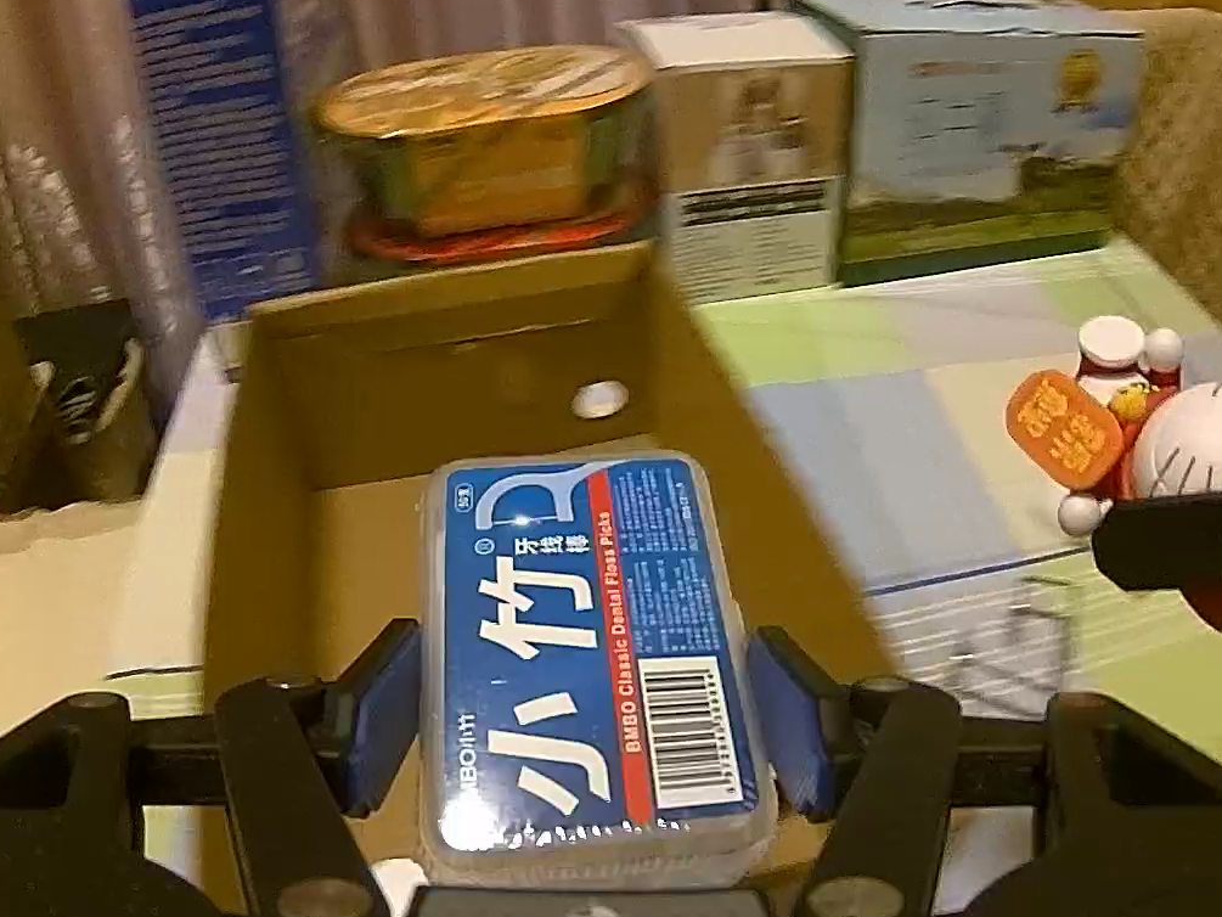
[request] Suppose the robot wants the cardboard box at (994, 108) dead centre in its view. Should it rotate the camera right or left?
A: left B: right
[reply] B
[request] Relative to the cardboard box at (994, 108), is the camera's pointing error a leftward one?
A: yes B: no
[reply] A
